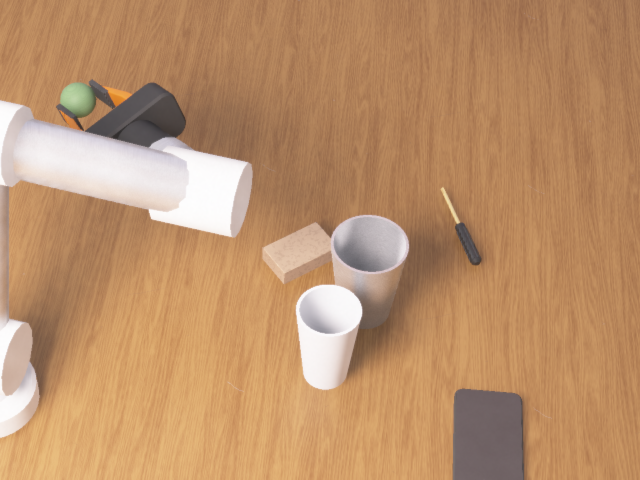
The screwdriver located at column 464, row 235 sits 1.65 metres from the camera.
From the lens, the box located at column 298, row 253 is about 1.61 metres away.
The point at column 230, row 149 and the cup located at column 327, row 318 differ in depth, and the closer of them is the cup located at column 327, row 318.
